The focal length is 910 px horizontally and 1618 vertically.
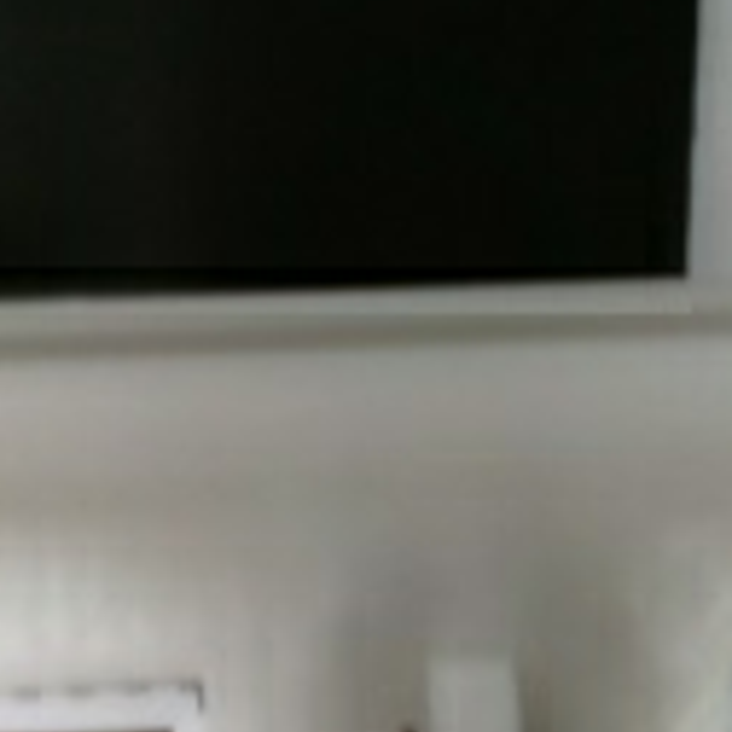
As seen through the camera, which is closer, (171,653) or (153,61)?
(171,653)

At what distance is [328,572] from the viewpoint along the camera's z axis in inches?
3.46

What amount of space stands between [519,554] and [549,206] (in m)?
0.059

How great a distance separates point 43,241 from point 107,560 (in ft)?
0.196

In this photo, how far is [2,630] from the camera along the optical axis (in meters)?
0.090

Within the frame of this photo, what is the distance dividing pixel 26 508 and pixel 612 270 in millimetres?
89

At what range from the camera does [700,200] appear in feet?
0.456

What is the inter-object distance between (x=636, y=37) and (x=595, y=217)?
0.016 meters

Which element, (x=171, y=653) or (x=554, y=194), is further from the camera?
(x=554, y=194)

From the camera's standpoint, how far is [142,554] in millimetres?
88

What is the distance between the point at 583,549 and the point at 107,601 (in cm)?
4.5

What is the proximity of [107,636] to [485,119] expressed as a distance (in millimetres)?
72

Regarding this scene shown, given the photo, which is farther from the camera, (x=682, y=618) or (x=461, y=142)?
(x=461, y=142)

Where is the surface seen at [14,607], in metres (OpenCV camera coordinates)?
(-0.033, 0.013, 0.090)

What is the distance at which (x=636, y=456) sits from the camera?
0.278ft

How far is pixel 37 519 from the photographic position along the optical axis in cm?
8.8

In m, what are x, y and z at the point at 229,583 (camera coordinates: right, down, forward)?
(-0.013, 0.012, 0.088)

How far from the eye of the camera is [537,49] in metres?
0.135

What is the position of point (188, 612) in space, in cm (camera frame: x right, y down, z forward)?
(-1.7, 1.3, 8.9)

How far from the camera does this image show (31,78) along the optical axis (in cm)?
13.5

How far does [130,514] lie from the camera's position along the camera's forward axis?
0.087 metres
